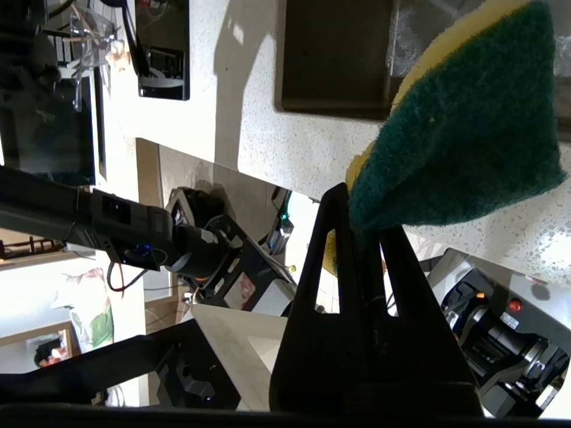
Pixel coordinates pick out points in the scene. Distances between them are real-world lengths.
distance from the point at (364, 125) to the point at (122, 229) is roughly 37 centimeters
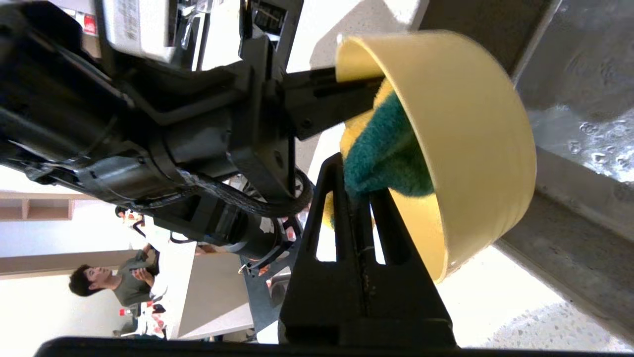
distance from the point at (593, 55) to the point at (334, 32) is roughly 34 centimeters
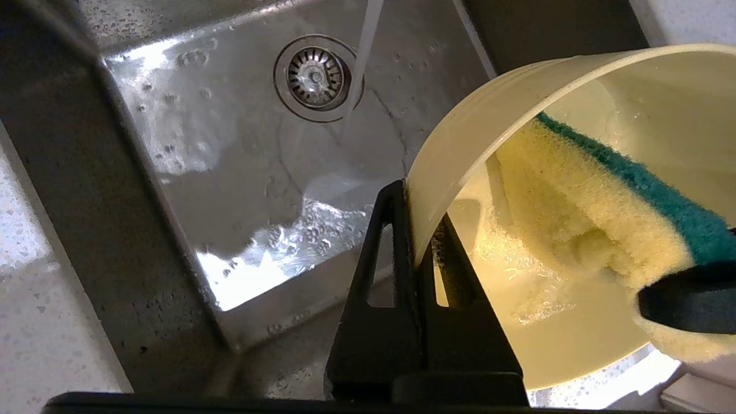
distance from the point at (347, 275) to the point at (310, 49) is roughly 30 centimeters
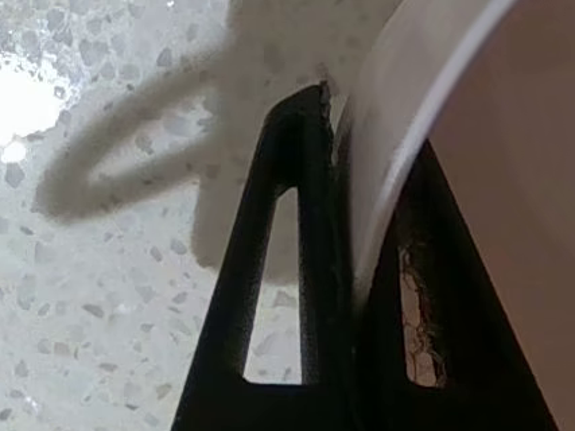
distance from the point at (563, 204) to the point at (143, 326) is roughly 8 centimeters
